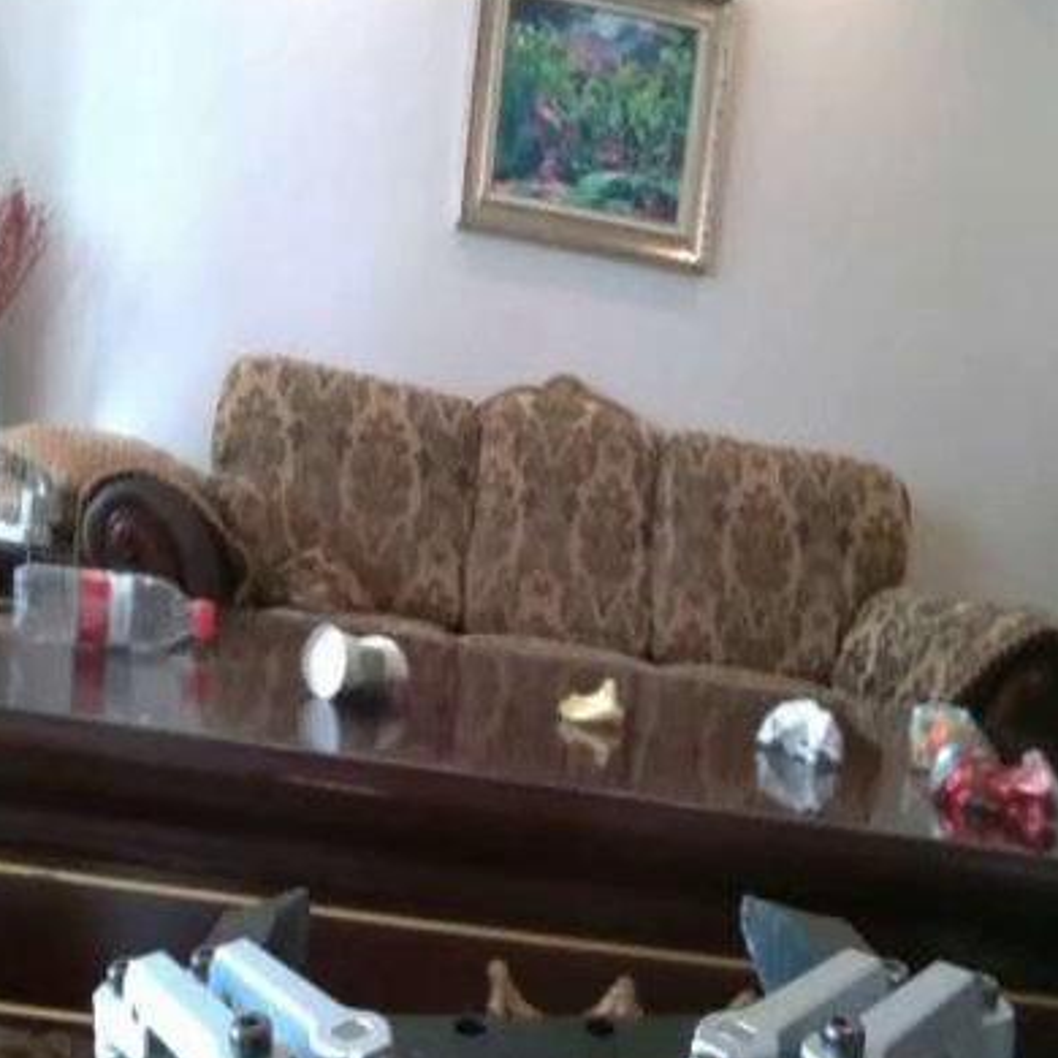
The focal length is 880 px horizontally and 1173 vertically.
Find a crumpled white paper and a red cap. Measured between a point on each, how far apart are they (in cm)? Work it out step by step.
Crumpled white paper: pixel (801, 733), depth ≈ 96.8 cm
Red cap: pixel (204, 619), depth ≈ 99.8 cm
Offset in the image plane ≈ 67.3 cm
Depth offset = 99.8 − 96.8 = 3.0 cm
Total distance = √(offset in the image plane² + depth offset²) = √(67.3² + 3.0²) = 67.4 cm
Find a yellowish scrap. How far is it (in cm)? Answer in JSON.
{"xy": [592, 701], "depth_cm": 97.5}
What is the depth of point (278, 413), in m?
2.485
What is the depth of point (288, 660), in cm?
100.7
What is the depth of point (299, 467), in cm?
246.5
